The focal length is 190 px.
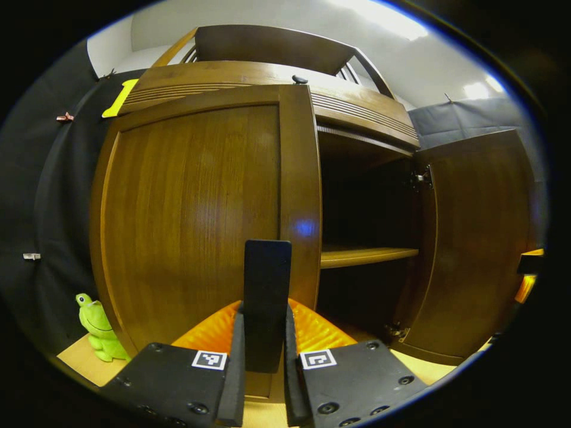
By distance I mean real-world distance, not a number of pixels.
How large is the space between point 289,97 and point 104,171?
255 millimetres

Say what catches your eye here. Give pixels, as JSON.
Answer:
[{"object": "green frog toy", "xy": [99, 327]}]

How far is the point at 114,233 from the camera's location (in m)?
0.163

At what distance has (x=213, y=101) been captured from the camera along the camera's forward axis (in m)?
0.170

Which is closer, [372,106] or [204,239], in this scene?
[204,239]

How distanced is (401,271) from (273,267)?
0.370m

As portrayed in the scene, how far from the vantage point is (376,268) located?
17.31 inches

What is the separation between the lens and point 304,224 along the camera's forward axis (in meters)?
0.161

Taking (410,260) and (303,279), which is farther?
(410,260)

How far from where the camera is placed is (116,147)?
0.164 meters

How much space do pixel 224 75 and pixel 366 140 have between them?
265mm

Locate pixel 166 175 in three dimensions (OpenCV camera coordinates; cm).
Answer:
(-12.4, -4.8, 16.9)

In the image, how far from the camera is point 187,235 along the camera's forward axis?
0.541ft

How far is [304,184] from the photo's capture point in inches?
6.55

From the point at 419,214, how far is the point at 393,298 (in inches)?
8.86

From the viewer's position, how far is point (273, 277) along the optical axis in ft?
0.403

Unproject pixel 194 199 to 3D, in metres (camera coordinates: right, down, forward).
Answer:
(-0.087, -0.016, 0.166)
